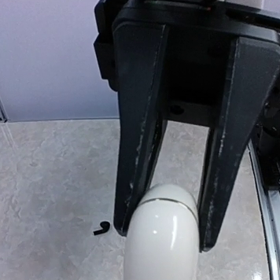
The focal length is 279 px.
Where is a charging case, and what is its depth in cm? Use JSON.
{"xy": [160, 276], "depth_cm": 7.3}
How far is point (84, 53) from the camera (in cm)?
65.3
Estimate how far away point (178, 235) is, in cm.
7.5
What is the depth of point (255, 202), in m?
0.47
